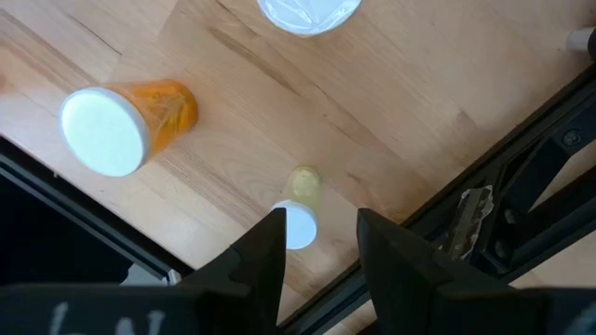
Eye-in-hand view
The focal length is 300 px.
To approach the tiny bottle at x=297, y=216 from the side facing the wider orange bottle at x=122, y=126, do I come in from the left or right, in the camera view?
left

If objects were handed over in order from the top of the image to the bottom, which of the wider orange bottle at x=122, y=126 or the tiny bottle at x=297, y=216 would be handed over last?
the tiny bottle

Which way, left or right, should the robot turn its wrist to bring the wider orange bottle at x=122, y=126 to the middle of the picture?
left

